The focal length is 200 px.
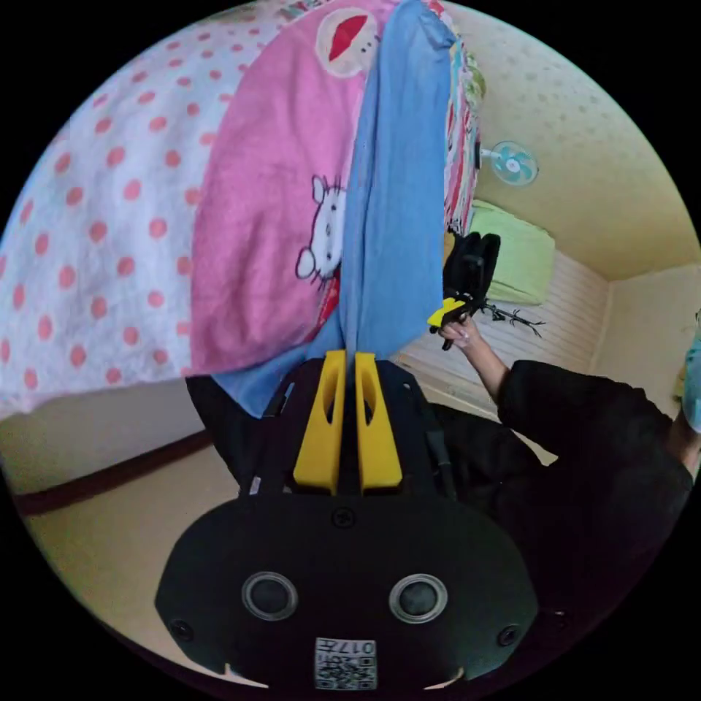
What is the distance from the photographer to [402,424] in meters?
0.08

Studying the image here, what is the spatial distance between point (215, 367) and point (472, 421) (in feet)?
1.49

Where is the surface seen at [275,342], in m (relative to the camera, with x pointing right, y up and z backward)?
(-0.061, 0.012, -0.151)

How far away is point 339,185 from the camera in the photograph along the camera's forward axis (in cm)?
12.5

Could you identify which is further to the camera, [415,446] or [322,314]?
[322,314]

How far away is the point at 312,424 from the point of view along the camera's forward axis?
0.08 meters

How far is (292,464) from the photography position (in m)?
0.06

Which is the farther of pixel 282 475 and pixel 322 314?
pixel 322 314

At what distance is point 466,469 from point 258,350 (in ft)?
1.25

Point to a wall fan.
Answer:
(512,162)

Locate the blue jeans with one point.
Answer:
(398, 182)

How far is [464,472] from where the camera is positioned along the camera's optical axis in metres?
0.30

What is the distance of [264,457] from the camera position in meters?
0.07

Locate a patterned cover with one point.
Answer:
(146, 219)

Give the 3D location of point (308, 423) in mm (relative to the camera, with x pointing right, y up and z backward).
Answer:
(-18, -26, -78)

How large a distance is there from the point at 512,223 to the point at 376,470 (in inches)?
109.33

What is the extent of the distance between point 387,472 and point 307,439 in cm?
3.1

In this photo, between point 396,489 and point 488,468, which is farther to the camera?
point 488,468

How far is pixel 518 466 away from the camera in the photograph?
267mm

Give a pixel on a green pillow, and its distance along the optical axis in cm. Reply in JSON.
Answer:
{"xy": [520, 255], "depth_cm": 166.6}

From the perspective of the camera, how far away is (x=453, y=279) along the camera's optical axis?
2.192 feet
